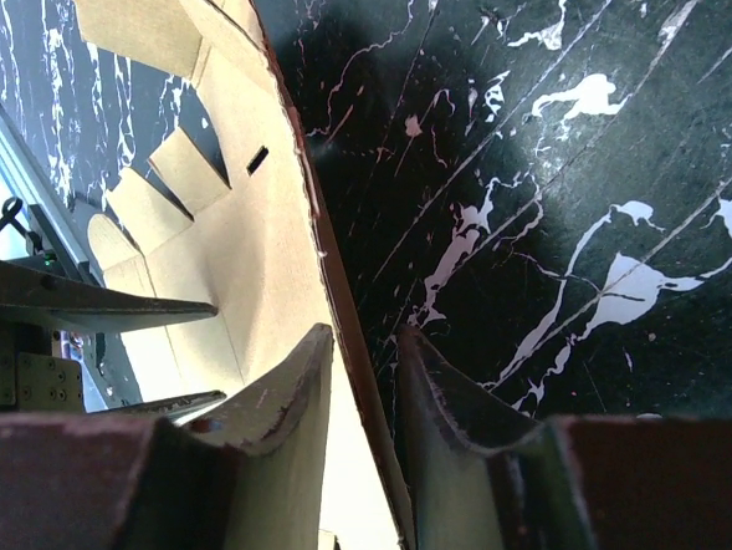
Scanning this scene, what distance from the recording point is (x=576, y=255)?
0.127m

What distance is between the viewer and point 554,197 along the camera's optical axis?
128mm

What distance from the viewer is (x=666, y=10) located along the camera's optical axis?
10.1 centimetres

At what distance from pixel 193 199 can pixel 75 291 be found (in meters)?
0.075

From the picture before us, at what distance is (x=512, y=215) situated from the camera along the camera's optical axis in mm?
137

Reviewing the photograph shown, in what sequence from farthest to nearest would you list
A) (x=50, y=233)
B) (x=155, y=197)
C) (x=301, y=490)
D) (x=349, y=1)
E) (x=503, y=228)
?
(x=50, y=233) > (x=155, y=197) > (x=349, y=1) > (x=503, y=228) > (x=301, y=490)

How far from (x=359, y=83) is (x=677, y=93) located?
0.098 meters

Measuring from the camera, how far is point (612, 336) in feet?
0.409

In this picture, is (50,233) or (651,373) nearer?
(651,373)

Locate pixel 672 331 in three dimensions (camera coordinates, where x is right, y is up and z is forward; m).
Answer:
(0.073, -0.013, 0.114)

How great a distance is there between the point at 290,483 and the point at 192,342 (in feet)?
0.828

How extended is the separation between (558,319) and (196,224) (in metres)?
0.208

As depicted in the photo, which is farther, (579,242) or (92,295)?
(92,295)

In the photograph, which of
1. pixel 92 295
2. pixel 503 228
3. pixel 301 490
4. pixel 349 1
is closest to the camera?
pixel 301 490

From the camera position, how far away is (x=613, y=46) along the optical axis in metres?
0.110

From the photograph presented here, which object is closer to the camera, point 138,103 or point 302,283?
point 302,283

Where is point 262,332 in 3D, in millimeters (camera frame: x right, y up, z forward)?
(-52, -29, 247)

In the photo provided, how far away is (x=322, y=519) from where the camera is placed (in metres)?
0.243

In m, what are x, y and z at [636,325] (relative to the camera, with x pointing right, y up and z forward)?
(0.068, -0.013, 0.120)

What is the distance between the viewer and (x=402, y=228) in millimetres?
168

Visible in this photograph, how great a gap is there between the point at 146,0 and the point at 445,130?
0.137m

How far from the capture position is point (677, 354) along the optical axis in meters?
0.114

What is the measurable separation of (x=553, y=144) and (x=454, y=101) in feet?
0.110
